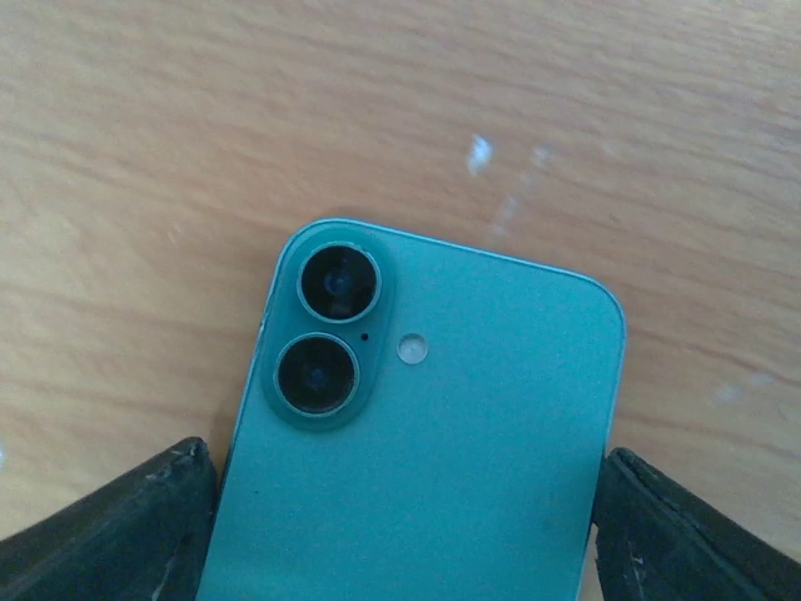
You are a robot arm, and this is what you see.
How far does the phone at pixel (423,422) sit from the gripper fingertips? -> I'd put it at 1.3 cm.
